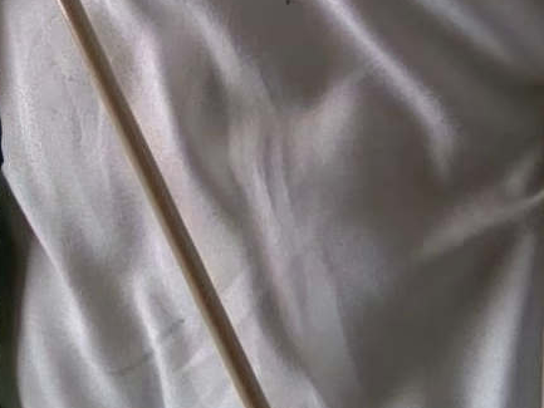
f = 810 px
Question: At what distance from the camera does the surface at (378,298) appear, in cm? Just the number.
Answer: 12.0

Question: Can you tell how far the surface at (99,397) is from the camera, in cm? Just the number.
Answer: 18.5

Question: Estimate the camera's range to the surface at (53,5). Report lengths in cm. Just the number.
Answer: 14.9

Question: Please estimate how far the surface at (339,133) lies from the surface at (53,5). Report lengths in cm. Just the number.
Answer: 6.7

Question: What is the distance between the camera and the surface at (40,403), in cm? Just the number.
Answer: 20.6

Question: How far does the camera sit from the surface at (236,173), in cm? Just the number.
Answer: 13.1

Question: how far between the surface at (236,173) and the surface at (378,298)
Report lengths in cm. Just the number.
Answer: 3.0

